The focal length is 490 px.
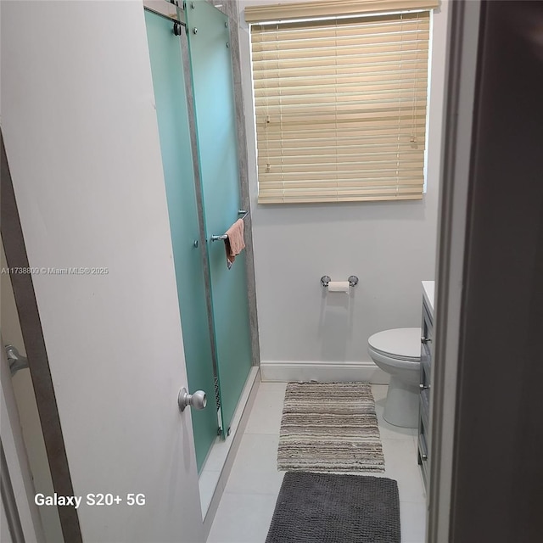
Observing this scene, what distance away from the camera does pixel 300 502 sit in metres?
2.11

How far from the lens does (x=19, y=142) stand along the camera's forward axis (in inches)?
26.4

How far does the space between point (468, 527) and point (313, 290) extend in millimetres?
2370

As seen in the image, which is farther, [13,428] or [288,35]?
[288,35]

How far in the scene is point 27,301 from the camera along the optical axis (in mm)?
702

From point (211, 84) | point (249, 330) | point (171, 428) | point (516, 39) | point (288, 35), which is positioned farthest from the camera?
point (249, 330)

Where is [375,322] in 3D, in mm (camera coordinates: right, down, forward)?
(637, 315, 2980)

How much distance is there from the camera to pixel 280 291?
3021mm

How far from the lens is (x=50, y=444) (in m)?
0.77

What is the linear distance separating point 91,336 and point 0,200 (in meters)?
0.31

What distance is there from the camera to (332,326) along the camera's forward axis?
303cm

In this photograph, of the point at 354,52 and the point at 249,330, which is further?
the point at 249,330

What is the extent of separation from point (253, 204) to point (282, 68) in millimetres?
766

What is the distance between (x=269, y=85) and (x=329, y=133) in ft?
1.38

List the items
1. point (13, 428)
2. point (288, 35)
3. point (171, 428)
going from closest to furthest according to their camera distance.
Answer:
1. point (13, 428)
2. point (171, 428)
3. point (288, 35)

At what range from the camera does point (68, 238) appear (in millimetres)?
791

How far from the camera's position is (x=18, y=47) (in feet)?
2.20

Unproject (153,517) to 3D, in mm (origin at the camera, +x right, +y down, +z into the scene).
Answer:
(-276, 580, 1144)

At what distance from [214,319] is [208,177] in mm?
642

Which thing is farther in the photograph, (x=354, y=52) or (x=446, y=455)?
(x=354, y=52)

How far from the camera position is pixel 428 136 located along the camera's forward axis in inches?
103

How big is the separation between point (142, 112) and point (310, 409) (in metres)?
2.16

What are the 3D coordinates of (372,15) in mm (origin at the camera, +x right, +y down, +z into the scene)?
(513, -1304, 2479)
